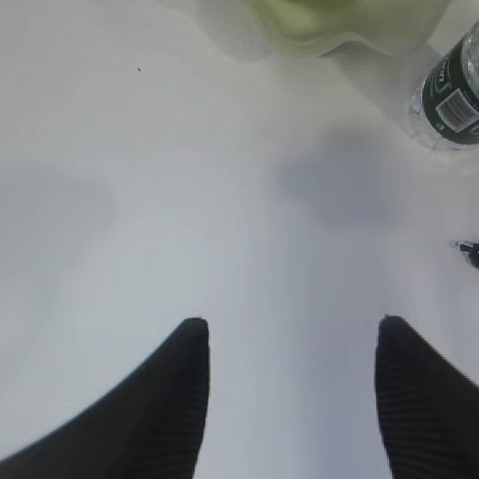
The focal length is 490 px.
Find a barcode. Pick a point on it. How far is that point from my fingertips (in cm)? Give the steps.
Where the fingertips would meet: at (293, 352), depth ≈ 12.0 cm
Barcode: at (456, 112), depth ≈ 29.3 cm
Forward = object depth − fingertip depth = 29.3 − 12.0 = 17.3 cm
Right of the fingertips ≈ 10.0 cm
Down from the fingertips ≈ -9.7 cm
Distance = √(forward² + right² + down²) = √(17.3² + 10.0² + (-9.7)²) = 22.2 cm
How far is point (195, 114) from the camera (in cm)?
33.3
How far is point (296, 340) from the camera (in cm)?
31.8
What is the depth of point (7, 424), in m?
0.291
